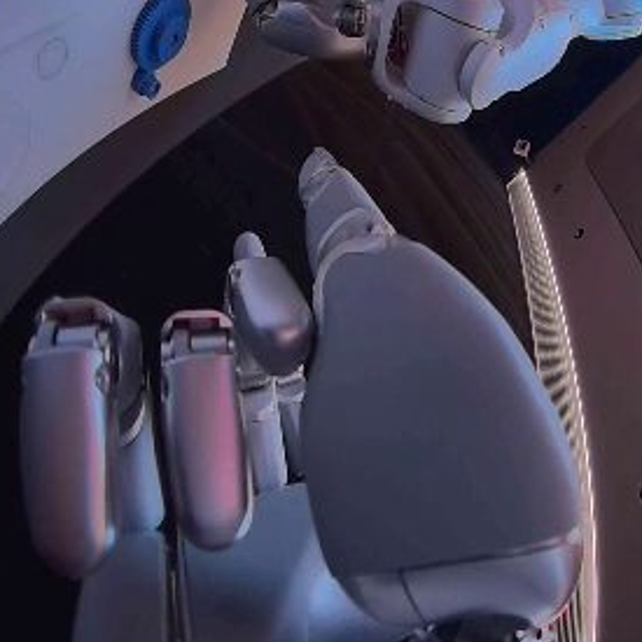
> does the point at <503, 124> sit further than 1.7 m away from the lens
Yes
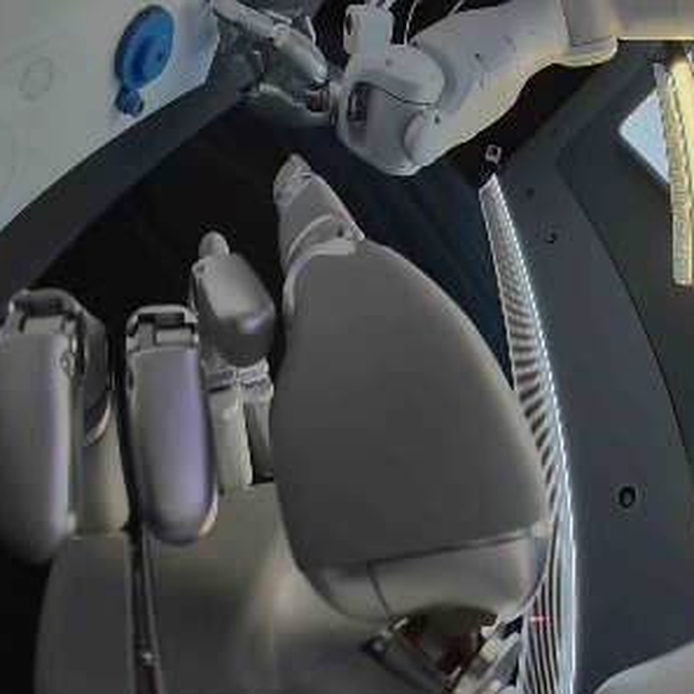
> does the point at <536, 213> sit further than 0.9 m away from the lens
Yes
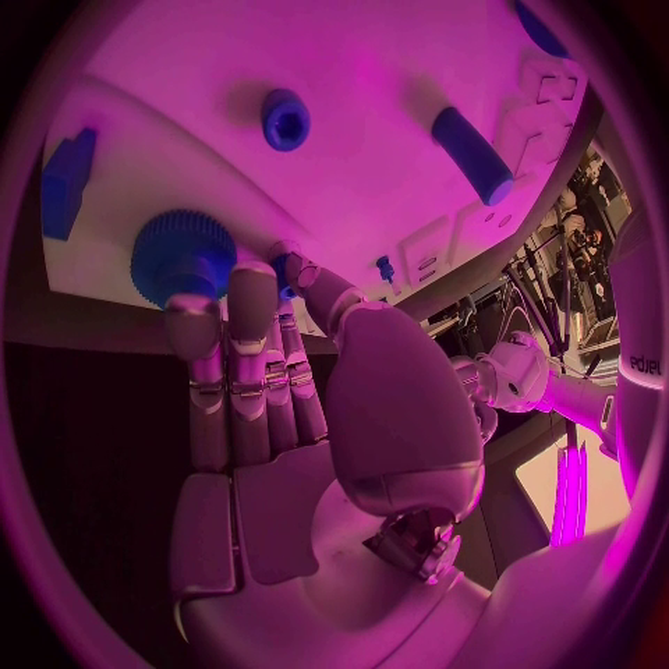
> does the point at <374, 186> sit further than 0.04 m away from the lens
Yes
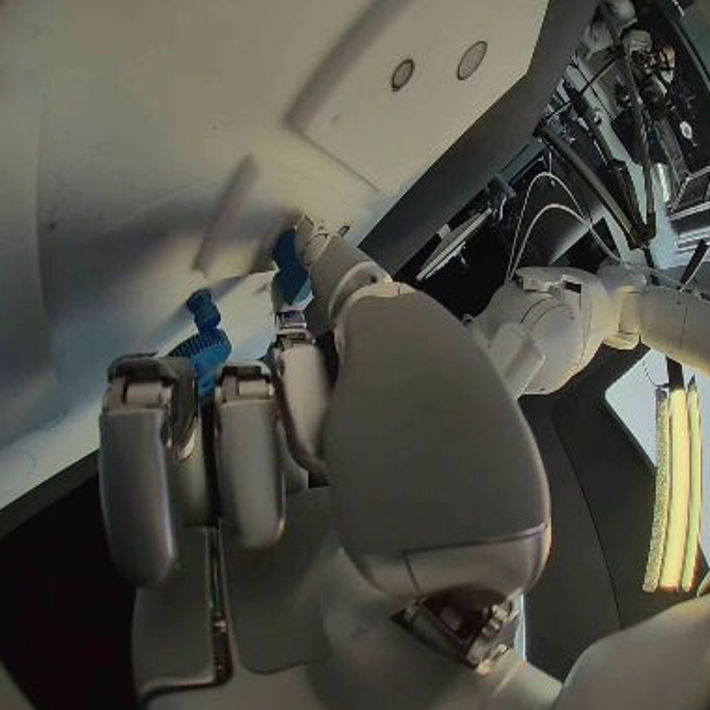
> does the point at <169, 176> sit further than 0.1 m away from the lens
No
